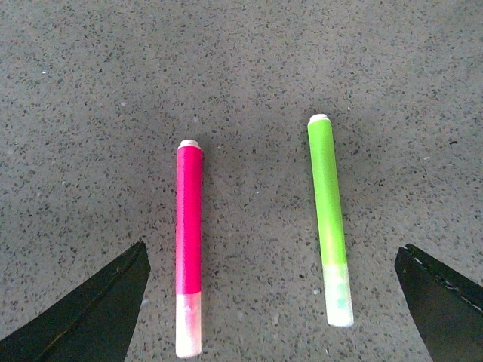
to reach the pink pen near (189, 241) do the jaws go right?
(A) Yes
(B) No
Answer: B
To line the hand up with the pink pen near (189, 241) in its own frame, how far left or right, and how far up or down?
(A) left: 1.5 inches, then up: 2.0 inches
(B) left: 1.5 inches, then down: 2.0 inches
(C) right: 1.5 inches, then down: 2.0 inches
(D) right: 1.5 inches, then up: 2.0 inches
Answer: B
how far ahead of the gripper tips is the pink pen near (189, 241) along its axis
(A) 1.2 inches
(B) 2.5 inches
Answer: B
